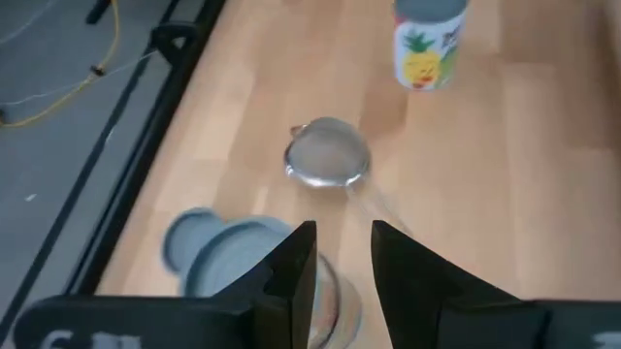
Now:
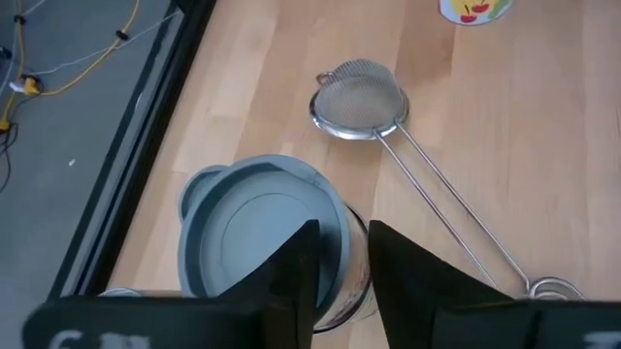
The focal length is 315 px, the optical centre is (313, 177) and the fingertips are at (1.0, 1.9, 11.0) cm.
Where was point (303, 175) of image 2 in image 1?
[281, 231]
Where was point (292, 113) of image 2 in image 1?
[268, 161]
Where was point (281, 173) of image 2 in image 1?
[264, 229]
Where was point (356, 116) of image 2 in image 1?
[325, 166]
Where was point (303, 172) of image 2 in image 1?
[281, 227]
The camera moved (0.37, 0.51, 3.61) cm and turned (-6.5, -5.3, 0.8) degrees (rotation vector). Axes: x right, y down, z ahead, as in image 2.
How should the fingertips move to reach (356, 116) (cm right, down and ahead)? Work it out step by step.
Same point in image 1: (325, 166)
Lens distortion: small
With the camera's turn undone = (325, 166) rotated by (6.5, 5.3, -0.8) degrees = (354, 129)
Disparity in y = 129 − 116 = 13 px
Pixels from centre = 129 − 177 = -48 px
Depth = (focal length × move down − pixels from centre × move ahead) ÷ disparity = (315 × 0.51 − (-48) × 3.61) ÷ 13 = (160.65 − (-173.28)) ÷ 13 = 333.93 ÷ 13 = 25.7 cm
Right of the camera = (x − centre x) × depth ÷ focal length = (356 − 313) × 25.7 ÷ 315 = 3.5 cm
Down from the camera = (y − centre y) × depth ÷ focal length = (116 − 177) × 25.7 ÷ 315 = -5.0 cm
Offset = (right, down, depth) − fingertips = (3.5, -5.0, 25.7) − (1.0, 1.9, 11.0) = (2.5, -6.9, 14.7) cm
Between the fingers? no
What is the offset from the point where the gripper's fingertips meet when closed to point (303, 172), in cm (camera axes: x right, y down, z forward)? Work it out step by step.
Same point in image 1: (281, 227)
Lens distortion: small, but there's too little parallax to triangulate reliably
Depth ≈ 11.1 cm
Right of the camera = (x − centre x) × depth ÷ focal length = (303 − 313) × 11.1 ÷ 315 = -0.4 cm
Down from the camera = (y − centre y) × depth ÷ focal length = (172 − 177) × 11.1 ÷ 315 = -0.2 cm
Offset = (right, down, depth) − fingertips = (-0.4, -0.2, 11.1) − (1.0, 1.9, 11.0) = (-1.4, -2.1, 0.1) cm
Between the fingers? no
